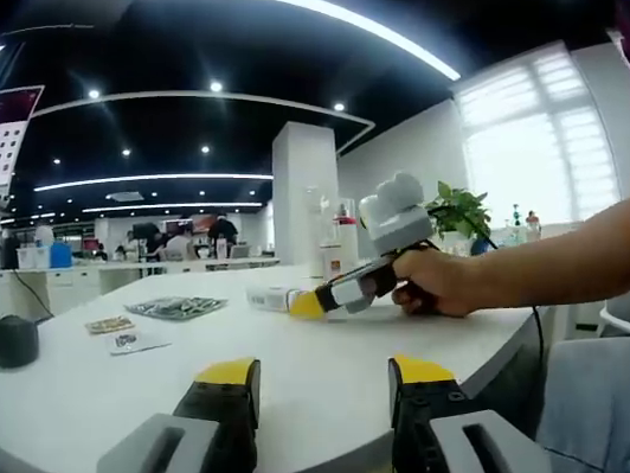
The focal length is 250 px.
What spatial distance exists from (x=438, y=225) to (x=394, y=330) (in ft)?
3.487

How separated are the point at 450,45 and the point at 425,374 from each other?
2.763 m

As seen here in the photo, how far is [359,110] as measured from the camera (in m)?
2.960

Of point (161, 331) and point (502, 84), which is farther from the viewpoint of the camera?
point (502, 84)

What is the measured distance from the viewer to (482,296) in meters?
0.188

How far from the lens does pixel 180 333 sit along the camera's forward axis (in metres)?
0.202

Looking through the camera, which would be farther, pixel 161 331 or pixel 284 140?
pixel 284 140

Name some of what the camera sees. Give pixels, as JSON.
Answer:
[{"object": "plant", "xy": [457, 208]}]

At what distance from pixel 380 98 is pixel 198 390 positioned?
3.255 meters

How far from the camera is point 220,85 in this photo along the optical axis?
232.6 cm

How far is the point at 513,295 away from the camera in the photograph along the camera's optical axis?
171mm

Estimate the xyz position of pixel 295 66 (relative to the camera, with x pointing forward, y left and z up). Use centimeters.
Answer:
(217.1, 21.0, 175.9)

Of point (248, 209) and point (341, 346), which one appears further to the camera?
point (248, 209)

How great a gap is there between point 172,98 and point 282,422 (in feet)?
11.303

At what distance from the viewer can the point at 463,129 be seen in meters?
2.218

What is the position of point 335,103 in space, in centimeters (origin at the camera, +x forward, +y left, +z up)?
(283.2, -25.3, 166.6)

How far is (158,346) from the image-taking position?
0.536 feet

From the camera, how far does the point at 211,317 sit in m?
0.270
